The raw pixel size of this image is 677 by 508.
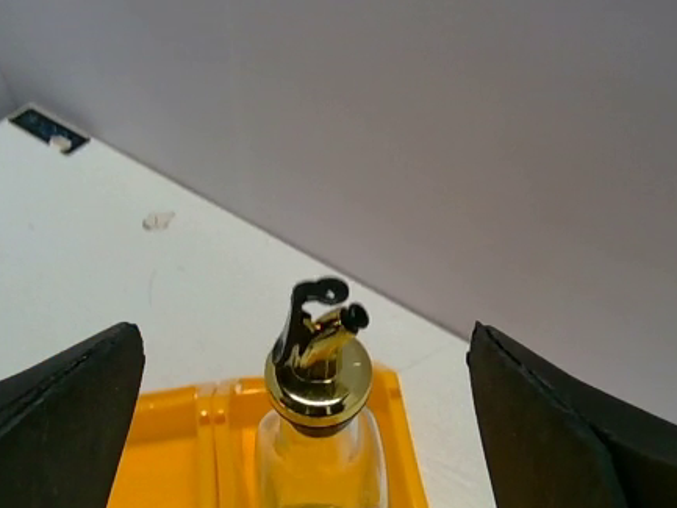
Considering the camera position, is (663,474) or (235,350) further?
(235,350)

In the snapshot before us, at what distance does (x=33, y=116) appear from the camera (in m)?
0.710

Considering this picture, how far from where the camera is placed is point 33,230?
1.940 feet

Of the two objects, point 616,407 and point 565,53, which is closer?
point 616,407

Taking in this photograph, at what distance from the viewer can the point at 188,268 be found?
56.2 cm

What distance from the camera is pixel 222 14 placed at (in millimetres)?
454

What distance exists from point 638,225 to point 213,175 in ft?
1.250

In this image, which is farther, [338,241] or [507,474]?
[338,241]

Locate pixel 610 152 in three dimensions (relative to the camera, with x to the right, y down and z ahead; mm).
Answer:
(150, -56, 340)

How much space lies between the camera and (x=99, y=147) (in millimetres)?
677

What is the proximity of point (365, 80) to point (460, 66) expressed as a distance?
0.239 ft

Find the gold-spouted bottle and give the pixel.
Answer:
(322, 488)

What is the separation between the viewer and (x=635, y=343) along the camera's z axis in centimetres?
40.9

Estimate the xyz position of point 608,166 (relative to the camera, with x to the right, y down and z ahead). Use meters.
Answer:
(0.152, -0.049, 0.345)

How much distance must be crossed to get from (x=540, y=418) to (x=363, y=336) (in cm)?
41.8

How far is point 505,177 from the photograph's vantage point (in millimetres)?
391

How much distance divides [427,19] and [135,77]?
12.67 inches

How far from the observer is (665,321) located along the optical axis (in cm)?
38.4
